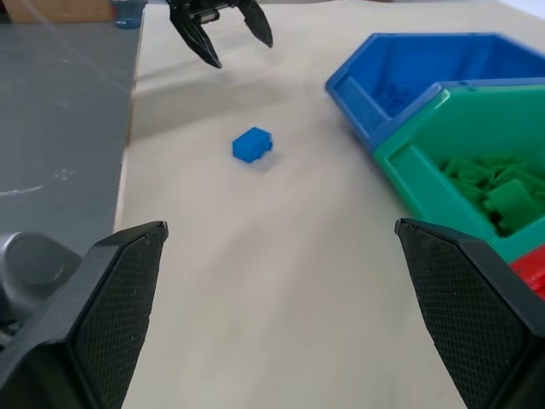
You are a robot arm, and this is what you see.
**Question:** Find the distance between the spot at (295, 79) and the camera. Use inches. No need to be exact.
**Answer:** 16 in

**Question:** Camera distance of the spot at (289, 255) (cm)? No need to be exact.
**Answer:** 22 cm

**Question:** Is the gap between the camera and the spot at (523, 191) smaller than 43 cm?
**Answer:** yes

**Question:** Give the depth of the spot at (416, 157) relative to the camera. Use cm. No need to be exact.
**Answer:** 23 cm

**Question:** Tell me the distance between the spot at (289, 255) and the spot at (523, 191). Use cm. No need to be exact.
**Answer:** 15 cm

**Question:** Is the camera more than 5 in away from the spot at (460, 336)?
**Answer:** no

